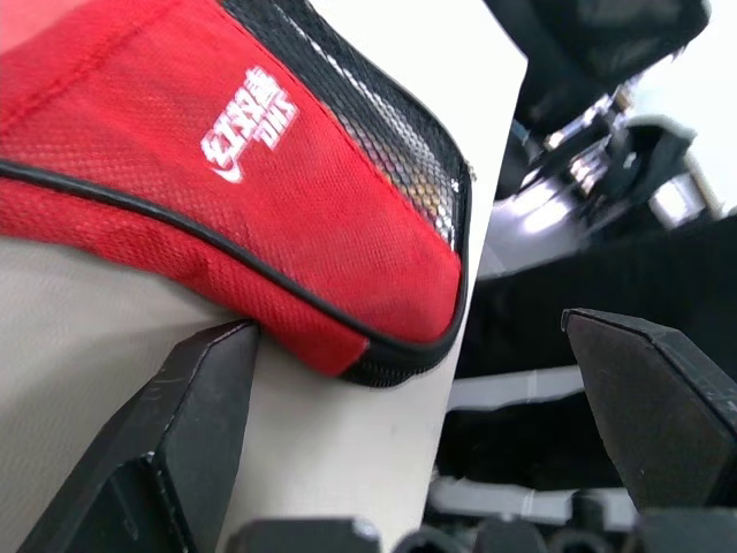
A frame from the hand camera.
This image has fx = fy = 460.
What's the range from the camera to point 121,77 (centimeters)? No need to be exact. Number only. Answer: 9
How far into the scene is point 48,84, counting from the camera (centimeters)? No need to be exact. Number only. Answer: 8
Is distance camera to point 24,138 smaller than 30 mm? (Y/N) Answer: N
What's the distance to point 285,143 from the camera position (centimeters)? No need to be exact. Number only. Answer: 11
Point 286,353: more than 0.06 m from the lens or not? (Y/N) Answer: Y
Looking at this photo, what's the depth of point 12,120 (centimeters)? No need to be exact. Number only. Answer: 7
